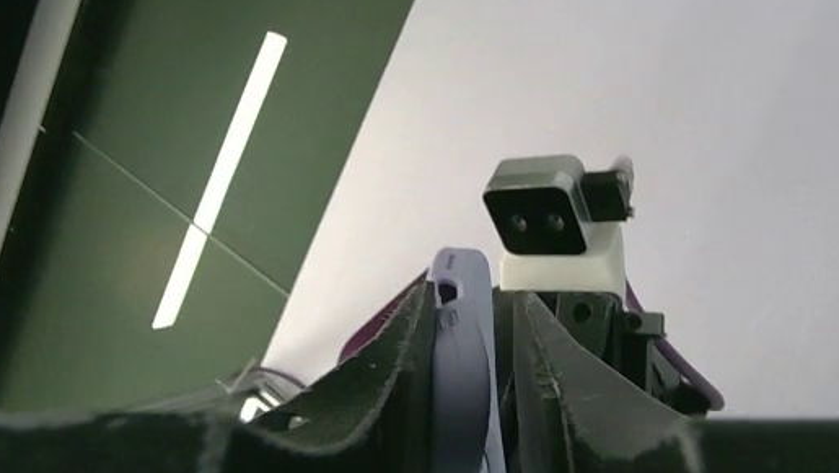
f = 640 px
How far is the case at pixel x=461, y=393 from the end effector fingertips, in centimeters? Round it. about 2 cm
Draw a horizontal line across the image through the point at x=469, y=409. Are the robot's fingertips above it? yes
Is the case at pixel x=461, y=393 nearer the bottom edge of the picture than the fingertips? yes
